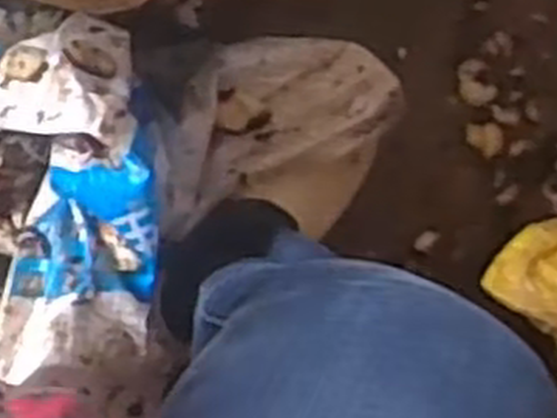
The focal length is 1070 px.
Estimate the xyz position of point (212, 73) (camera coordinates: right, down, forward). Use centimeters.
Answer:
(-4.4, -9.0, 71.2)

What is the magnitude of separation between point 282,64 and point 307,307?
332 millimetres

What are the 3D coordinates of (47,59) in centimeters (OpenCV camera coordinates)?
(-13.0, -8.4, 59.7)

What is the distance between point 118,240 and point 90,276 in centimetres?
2.6

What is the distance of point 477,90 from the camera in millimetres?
863

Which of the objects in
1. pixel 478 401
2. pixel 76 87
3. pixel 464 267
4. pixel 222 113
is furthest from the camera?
pixel 464 267

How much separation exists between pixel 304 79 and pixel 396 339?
370mm

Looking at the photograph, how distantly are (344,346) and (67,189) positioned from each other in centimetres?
25.9

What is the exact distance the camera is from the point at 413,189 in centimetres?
87.2

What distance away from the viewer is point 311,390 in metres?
0.395

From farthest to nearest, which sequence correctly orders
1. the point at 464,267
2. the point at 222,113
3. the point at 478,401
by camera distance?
1. the point at 464,267
2. the point at 222,113
3. the point at 478,401

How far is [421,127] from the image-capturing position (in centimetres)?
86.7

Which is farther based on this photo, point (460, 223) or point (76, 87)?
point (460, 223)

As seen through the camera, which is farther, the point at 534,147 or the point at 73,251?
the point at 534,147

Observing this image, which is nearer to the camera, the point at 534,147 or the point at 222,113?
the point at 222,113

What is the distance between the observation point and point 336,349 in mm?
402

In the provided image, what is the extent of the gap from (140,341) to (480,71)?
1.262 ft

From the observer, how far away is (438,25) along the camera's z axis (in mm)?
860

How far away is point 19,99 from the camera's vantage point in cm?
59.5

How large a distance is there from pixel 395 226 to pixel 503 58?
159 millimetres

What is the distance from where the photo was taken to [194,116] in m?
0.704

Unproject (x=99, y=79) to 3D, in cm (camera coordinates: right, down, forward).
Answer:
(-10.0, -7.3, 59.7)

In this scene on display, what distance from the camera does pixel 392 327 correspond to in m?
0.404
